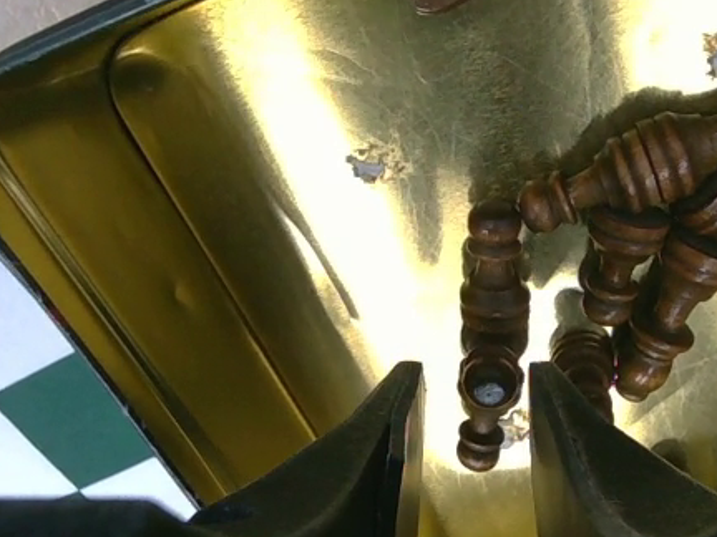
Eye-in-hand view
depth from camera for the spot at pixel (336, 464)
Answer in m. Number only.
0.09
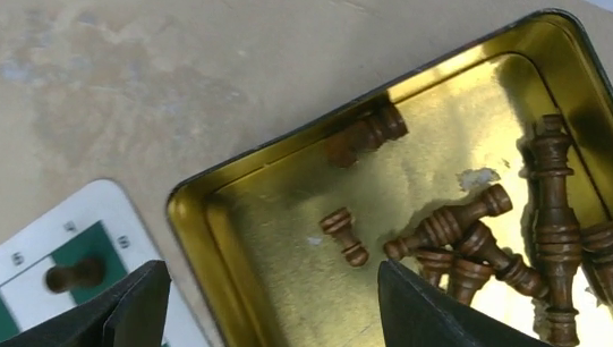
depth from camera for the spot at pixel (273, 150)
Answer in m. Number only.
0.21
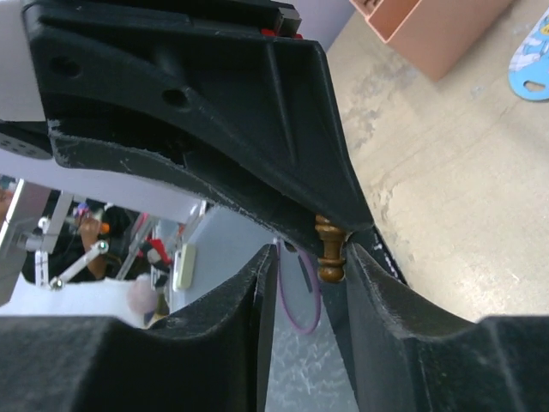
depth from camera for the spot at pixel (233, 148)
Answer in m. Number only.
0.13
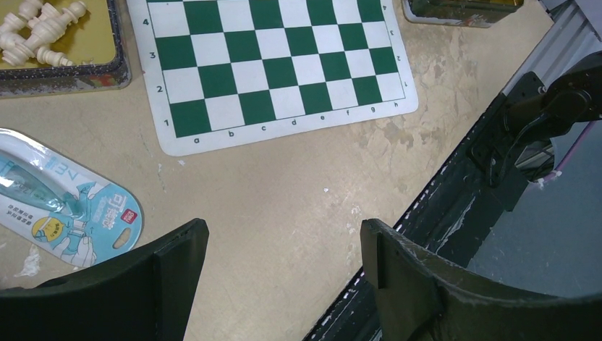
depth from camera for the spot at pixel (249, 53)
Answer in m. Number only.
0.36
